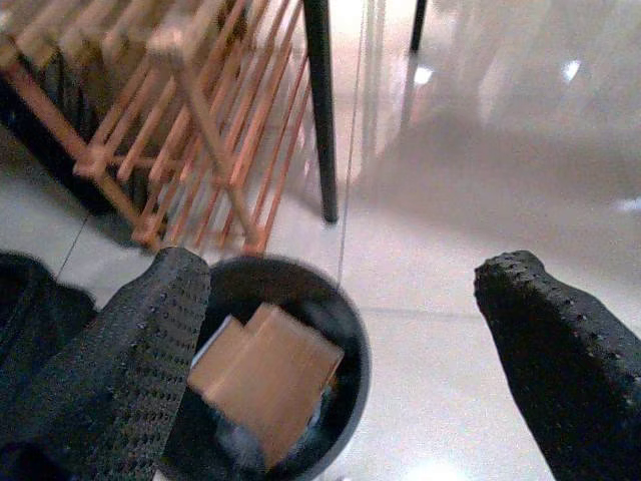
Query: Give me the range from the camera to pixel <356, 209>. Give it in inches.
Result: around 31.1 in
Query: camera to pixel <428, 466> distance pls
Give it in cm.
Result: around 55.7 cm
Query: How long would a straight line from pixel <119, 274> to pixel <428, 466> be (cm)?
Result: around 60.2 cm
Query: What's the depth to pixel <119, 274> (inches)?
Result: around 29.2 in
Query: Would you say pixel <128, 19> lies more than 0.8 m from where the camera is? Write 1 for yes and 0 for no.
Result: 0
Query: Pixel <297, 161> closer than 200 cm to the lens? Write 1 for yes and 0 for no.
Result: 1
